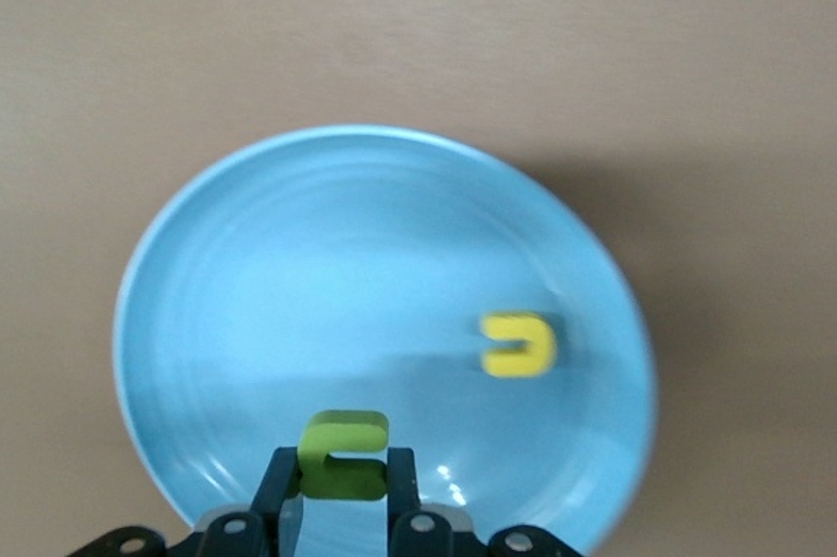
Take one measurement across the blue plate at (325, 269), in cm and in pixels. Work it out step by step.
True span ~ 18.8 cm
Opposite edges: (116, 311), (649, 352)
Span in pixels = sqrt((649 - 116)**2 + (352 - 311)**2) = 535 px
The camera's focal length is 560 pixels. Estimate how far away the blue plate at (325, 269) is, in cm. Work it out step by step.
Distance from the camera = focal length * true span / span in pixels = 560 * 18.8 / 535 = 19.7 cm
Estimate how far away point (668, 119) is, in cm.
18.3
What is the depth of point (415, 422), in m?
0.225
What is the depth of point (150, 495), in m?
0.267
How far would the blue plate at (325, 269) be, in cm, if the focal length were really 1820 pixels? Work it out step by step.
Distance from the camera = focal length * true span / span in pixels = 1820 * 18.8 / 535 = 64.0 cm
